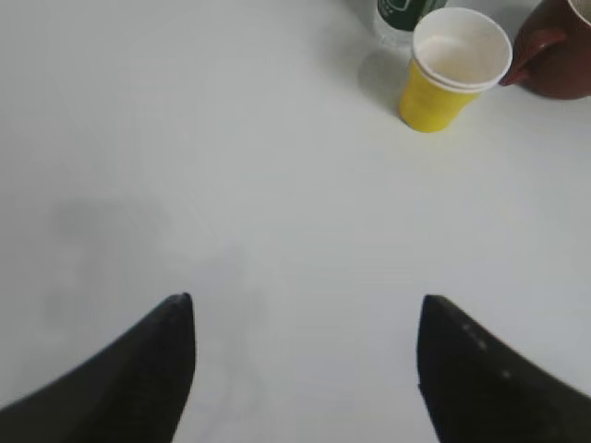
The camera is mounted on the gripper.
Comparing how far the spot at pixel x=187, y=80 and the spot at pixel x=46, y=221 are from the camera, the nearer is the spot at pixel x=46, y=221.
Measured from the camera, the spot at pixel x=113, y=127 is 383 millimetres away.
distance from the spot at pixel x=113, y=127 to the spot at pixel x=444, y=212 is roughly 283 millimetres
From where the picture was taken, the spot at pixel x=114, y=261 is about 340 millimetres away.
